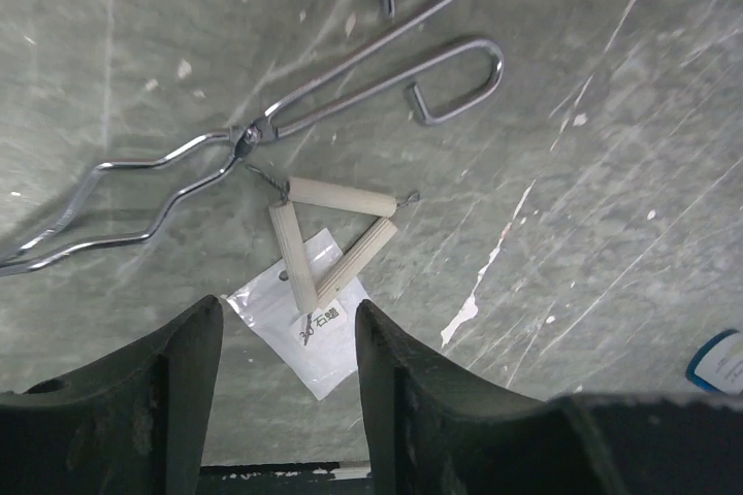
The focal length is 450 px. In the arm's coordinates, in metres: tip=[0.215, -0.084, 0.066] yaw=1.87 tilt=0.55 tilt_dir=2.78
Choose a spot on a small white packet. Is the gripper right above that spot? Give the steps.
Small white packet: at (315, 348)
Where the gripper would land: (245, 231)
Offset right in the image ~ 0.034 m
Offset up in the image ~ -0.073 m
Image right, in the arm's axes = (cos(yaw), sin(yaw)) = (cos(1.87), sin(1.87)) = (-0.295, 0.956)
Image up, in the arm's axes = (-sin(yaw), cos(yaw)) = (-0.956, -0.295)
Move = offset right * image right + offset up * image up = 0.034 * (-0.295, 0.956) + (-0.073) * (-0.956, -0.295) = (0.060, 0.054) m
Goal = tip + move = (0.215, -0.084) + (0.060, 0.054) = (0.275, -0.030) m
Length of the move = sqrt(0.060**2 + 0.054**2) = 0.081 m
Lined up (within 0.02 m)? 0.081 >= 0.02, so no
